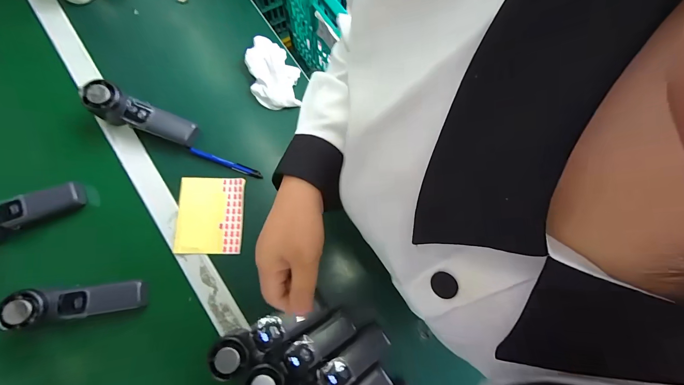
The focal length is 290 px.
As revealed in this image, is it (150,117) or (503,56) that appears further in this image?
(150,117)

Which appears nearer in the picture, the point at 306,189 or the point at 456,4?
the point at 456,4

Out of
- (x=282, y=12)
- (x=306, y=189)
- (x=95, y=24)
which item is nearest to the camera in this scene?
(x=306, y=189)

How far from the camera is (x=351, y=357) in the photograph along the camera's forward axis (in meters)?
0.41

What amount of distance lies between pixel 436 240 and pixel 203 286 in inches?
15.34

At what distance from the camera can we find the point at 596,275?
14.0 cm

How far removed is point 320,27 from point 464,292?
609 mm

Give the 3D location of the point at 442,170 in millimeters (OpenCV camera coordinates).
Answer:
(60, -13, 174)

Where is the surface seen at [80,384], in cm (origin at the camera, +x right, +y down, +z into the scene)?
(-46.5, 34.1, 51.5)

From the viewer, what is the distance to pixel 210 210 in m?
0.47

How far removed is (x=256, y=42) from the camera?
0.51 m

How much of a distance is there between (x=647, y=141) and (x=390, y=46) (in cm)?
12.9

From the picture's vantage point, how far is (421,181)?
181 millimetres

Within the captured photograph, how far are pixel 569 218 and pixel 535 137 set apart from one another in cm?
5.3

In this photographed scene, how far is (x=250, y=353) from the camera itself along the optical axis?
38.8cm

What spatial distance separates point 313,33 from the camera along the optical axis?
0.66m

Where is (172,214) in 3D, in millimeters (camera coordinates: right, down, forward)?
(-272, 35, 465)

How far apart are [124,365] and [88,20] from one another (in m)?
0.65

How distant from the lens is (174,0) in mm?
536

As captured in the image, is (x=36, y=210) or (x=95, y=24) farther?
(x=95, y=24)

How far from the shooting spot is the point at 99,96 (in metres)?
0.44

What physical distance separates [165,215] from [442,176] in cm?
45.0

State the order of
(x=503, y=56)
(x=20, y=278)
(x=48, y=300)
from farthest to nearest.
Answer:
(x=20, y=278)
(x=48, y=300)
(x=503, y=56)
